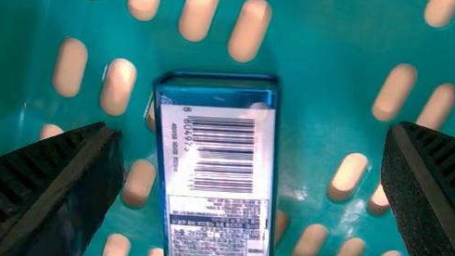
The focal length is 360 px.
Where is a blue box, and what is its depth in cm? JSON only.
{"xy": [220, 185], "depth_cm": 11.9}
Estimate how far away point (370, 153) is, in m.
0.14
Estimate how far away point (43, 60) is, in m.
0.13
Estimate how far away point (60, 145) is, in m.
0.10
